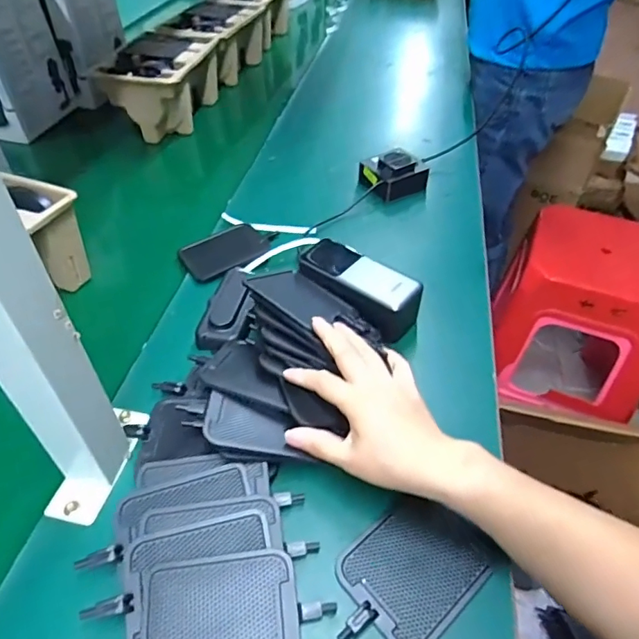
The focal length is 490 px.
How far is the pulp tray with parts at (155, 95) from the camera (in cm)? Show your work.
Endpoints: (91, 76), (218, 76)
True size ≈ 21.8 cm
Apparent size = 218 - 91 = 127 px
Distance = focal length * true size / apparent size = 490 * 21.8 / 127 = 84.1 cm
